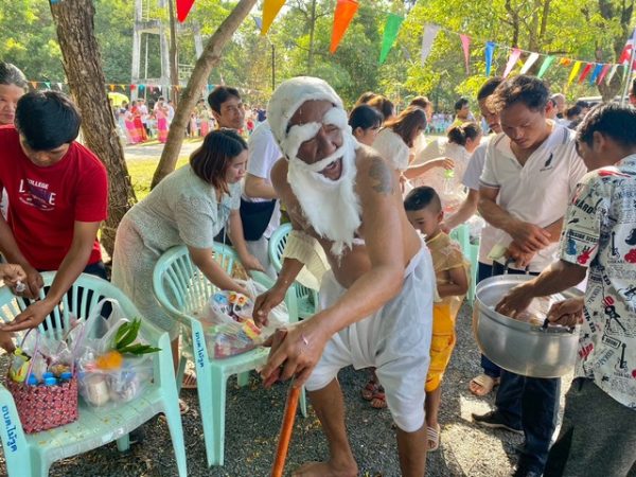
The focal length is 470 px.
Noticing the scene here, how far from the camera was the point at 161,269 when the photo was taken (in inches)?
98.5

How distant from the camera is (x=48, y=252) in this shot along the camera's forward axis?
2314 millimetres

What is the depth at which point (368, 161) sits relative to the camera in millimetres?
1691

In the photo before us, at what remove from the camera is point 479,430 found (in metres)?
2.70

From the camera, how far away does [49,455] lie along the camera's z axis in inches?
65.9

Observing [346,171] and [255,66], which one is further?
[255,66]

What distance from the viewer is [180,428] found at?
2.12m

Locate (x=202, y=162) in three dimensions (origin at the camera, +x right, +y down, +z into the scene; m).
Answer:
(-0.60, -0.40, 2.44)

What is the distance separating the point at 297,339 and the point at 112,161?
353cm

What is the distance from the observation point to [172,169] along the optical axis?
15.0ft

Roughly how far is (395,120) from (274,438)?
2.77m

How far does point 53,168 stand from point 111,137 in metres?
2.12

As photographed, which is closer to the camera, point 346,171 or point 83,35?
point 346,171

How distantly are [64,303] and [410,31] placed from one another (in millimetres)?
9956

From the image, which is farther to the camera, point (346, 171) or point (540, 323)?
point (540, 323)

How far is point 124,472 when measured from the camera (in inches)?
89.5

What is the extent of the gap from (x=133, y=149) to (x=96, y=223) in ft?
45.7

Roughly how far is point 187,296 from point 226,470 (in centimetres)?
96

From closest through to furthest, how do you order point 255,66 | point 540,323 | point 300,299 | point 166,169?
point 540,323, point 300,299, point 166,169, point 255,66

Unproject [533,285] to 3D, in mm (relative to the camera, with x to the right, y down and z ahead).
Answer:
(827, 181, 1783)

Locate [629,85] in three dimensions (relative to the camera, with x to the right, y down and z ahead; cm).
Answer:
(664, -327, 992)

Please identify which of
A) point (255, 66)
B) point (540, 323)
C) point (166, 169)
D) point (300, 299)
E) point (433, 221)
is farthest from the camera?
point (255, 66)

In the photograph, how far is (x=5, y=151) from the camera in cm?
214
